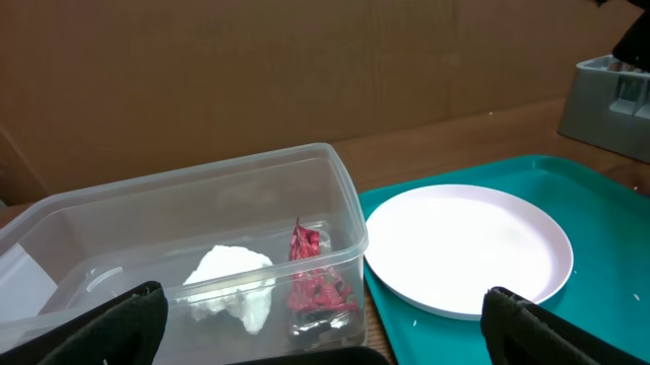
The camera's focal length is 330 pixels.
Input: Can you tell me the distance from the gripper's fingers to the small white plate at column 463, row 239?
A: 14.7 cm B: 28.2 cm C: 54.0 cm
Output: B
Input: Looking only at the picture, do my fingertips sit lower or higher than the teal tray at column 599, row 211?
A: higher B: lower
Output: B
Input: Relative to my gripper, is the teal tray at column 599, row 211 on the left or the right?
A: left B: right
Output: B
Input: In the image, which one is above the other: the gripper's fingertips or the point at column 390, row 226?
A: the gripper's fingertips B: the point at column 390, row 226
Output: B
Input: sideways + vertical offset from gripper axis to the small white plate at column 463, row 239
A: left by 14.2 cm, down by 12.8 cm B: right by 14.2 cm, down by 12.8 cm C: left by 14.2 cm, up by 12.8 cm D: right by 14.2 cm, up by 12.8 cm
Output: B
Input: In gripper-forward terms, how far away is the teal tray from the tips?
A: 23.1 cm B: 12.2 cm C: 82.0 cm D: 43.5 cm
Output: A
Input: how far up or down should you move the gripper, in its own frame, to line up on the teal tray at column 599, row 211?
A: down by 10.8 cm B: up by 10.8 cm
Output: A
